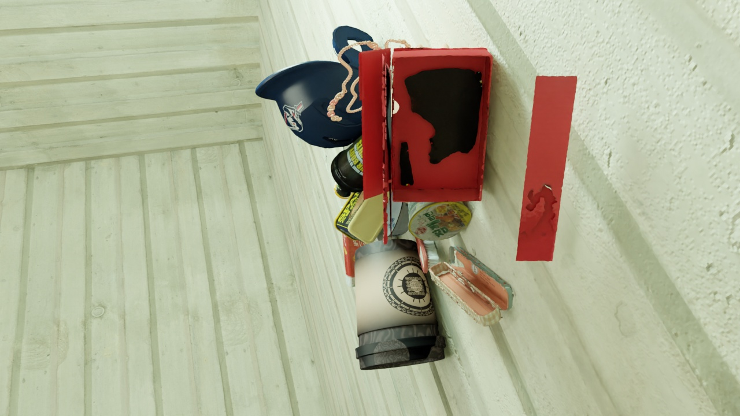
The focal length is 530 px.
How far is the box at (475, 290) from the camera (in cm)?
81.8
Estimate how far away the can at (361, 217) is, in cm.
116.5
